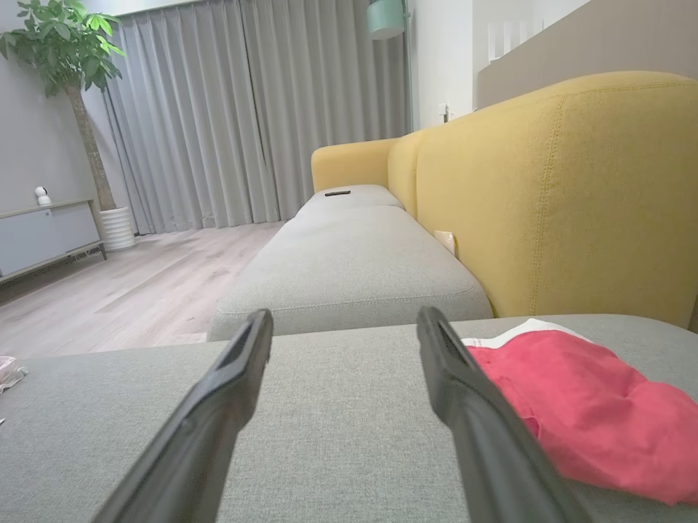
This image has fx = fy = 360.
Prompt: Which has the lower depth value, the surface at [266, 91] or the surface at [55, 393]?
(A) the surface at [266, 91] (B) the surface at [55, 393]
Response: B

Prompt: Which object, the surface at [10, 413] or the surface at [219, 274], has more distance to the camera?
(A) the surface at [10, 413] (B) the surface at [219, 274]
Response: B

Prompt: Along the viewing direction, how far away is the surface at [433, 489]?
(A) 0.7 feet (B) 0.4 feet
Response: A

Prompt: Range to the surface at [181, 208]?
(A) 3.8 feet (B) 7.0 feet (C) 12.8 feet (D) 2.1 feet
Response: C

Prompt: dist the surface at [55, 393] to the surface at [266, 91]?
(A) 26.3 feet (B) 12.2 feet
Response: B

Prompt: What is the distance between the camera and the surface at [214, 255]?
(A) 4.7 feet (B) 8.7 feet
Response: B

